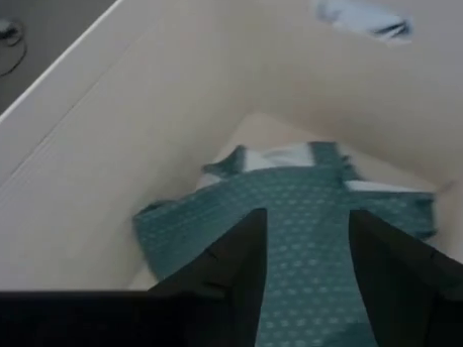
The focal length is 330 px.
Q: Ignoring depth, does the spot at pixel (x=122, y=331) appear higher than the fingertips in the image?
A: No.
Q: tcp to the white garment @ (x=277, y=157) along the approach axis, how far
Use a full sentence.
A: Along the tool axis, the white garment @ (x=277, y=157) sits beyond the tool tip by 189 mm.
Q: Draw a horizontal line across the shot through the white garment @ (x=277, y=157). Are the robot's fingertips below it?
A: Yes.
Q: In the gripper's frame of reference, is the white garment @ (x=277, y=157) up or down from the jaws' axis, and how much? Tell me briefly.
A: It's 38 mm down in the gripper's frame.
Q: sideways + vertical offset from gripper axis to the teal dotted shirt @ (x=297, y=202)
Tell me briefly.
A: Move 4 mm right and 58 mm down.
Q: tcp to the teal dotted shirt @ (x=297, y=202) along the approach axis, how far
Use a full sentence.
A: Along the tool axis, the teal dotted shirt @ (x=297, y=202) sits beyond the tool tip by 137 mm.
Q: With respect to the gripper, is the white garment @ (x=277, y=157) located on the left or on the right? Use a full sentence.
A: The lateral correction needed for the white garment @ (x=277, y=157) is to the left.
